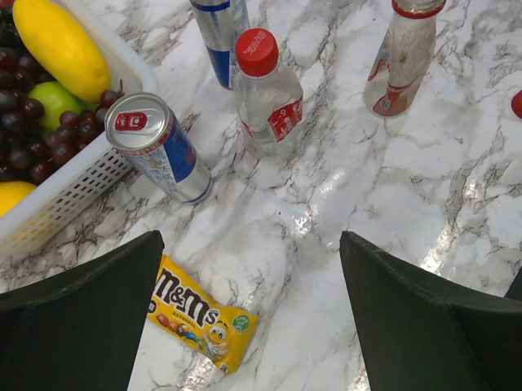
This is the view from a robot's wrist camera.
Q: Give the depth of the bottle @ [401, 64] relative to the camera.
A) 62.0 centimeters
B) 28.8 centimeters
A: B
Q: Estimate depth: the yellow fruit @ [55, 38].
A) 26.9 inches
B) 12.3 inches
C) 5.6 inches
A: B
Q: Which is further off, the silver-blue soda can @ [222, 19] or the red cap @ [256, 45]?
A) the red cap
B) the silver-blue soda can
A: B
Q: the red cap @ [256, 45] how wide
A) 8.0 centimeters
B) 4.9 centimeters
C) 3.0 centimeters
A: C
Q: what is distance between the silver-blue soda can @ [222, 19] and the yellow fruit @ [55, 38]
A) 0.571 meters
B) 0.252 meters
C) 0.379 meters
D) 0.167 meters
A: D
